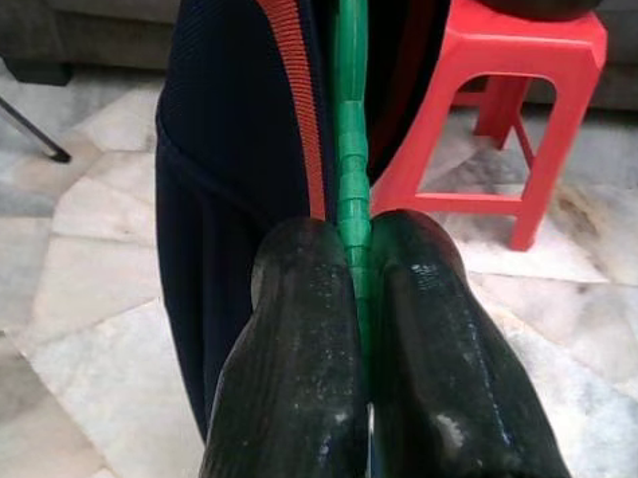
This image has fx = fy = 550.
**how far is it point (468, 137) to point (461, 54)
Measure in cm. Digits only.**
53.2

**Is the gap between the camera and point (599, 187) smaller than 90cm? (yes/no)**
no

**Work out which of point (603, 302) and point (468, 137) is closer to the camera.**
point (603, 302)

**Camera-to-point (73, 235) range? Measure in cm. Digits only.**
98.6

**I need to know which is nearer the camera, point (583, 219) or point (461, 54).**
point (461, 54)

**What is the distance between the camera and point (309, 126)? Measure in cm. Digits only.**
10.9

